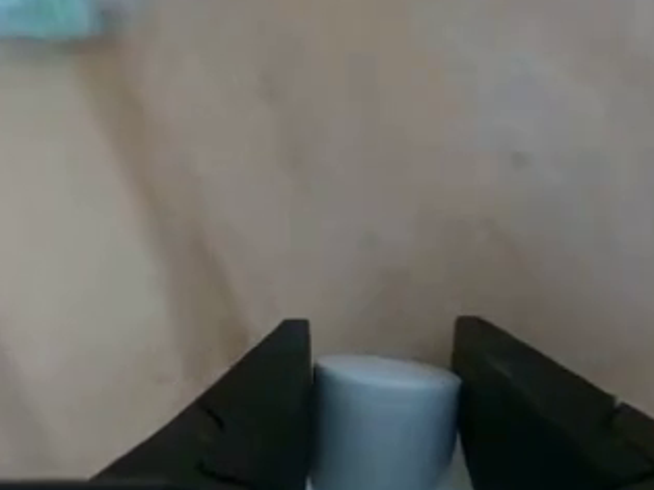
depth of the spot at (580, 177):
4.3 in
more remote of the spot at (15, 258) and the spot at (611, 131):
the spot at (15, 258)
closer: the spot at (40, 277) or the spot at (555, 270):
the spot at (555, 270)
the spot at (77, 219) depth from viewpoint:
5.1 in
